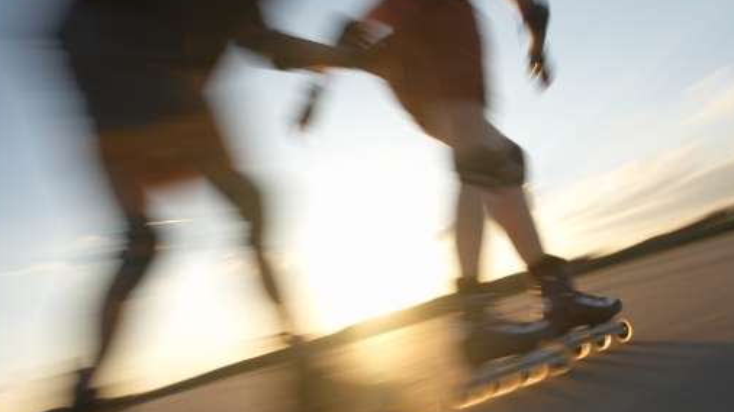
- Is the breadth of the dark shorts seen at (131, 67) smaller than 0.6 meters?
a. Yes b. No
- a
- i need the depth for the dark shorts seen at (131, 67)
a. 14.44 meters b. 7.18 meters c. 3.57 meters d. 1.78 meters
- d
